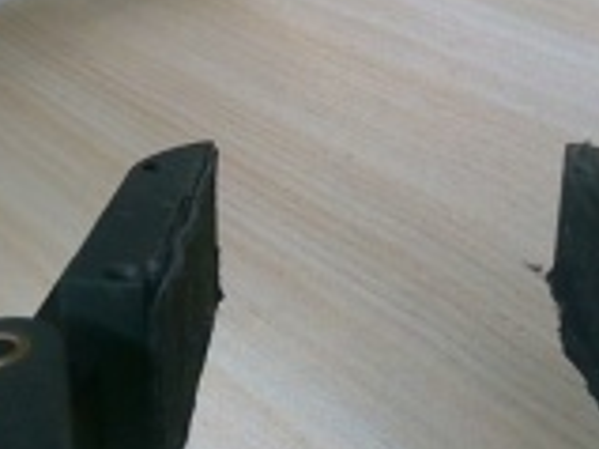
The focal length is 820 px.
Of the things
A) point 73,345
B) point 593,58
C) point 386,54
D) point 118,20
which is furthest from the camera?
point 118,20

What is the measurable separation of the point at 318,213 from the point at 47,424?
0.130m

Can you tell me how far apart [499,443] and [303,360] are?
0.145ft

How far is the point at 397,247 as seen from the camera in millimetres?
179

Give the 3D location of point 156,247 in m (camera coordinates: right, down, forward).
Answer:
(-0.014, 0.002, 0.080)

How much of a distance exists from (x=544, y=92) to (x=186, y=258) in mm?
117

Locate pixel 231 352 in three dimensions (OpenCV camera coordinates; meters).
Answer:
(-0.015, 0.028, 0.186)

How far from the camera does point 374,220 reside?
183 mm

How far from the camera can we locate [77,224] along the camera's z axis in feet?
0.710

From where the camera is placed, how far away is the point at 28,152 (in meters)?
0.232

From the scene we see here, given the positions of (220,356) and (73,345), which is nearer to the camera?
(73,345)

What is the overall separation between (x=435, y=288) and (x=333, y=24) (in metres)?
0.074

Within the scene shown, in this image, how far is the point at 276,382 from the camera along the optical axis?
17.9cm

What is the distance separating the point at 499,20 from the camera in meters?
0.187

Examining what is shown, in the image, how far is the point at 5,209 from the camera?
0.228 metres

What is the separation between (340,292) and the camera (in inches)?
7.11

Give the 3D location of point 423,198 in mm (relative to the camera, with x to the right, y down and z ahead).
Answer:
(27, -6, 180)

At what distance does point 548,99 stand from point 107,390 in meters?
0.130

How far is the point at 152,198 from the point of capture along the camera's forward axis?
91 millimetres

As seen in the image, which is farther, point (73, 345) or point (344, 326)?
point (344, 326)

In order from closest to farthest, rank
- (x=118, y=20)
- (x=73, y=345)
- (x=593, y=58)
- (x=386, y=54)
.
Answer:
(x=73, y=345), (x=593, y=58), (x=386, y=54), (x=118, y=20)

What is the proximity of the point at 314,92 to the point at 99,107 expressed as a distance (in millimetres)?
65
